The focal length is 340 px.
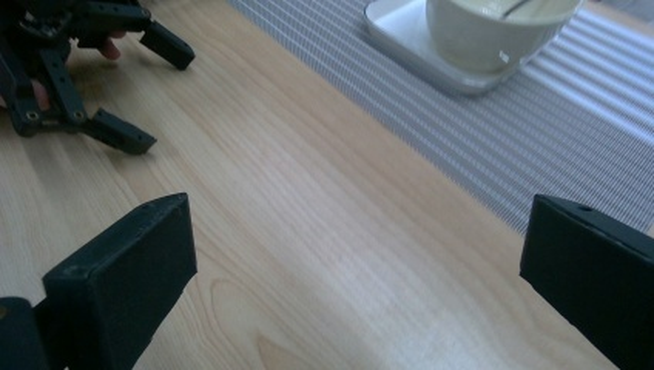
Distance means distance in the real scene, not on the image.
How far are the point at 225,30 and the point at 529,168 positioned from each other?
0.301 m

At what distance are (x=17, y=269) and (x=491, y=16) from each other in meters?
0.349

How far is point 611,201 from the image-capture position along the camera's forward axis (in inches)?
9.37

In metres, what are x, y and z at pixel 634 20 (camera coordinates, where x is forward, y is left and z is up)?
(0.363, -0.335, 0.177)

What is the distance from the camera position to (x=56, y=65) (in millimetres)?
214

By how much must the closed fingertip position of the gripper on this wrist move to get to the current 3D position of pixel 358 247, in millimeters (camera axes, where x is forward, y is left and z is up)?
(101, -12, -34)

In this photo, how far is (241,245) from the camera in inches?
8.30

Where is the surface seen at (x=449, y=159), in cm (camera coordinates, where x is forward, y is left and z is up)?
(25.2, -9.3, 1.9)

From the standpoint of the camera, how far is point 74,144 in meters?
0.250

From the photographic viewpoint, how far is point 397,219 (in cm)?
22.4

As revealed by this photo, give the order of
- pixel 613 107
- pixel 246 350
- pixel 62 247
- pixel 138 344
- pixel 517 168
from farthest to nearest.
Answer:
pixel 613 107
pixel 517 168
pixel 62 247
pixel 246 350
pixel 138 344

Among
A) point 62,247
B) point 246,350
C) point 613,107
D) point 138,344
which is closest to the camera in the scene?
point 138,344

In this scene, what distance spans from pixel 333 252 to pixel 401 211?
0.180 feet

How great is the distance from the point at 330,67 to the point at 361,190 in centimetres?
13.3

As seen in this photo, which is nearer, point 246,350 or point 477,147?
point 246,350

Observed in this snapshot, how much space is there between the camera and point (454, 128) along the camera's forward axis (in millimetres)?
269

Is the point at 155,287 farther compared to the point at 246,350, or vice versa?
the point at 246,350

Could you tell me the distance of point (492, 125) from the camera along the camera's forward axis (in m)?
0.273

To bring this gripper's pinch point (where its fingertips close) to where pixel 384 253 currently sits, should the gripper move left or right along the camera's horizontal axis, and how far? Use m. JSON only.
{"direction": "right", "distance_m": 0.028}

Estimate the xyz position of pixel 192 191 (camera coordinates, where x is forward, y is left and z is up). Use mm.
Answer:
(231, 92, -5)

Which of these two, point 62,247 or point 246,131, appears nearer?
point 62,247

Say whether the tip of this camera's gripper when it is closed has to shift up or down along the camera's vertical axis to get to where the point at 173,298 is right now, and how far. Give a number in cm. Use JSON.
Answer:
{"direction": "down", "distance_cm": 1.9}

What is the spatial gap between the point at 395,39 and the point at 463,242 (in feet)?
0.625

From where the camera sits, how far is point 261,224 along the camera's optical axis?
0.719 feet

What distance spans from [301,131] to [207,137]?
0.072 m

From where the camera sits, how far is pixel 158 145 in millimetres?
251

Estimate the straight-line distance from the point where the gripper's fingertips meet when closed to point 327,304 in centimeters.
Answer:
10.3
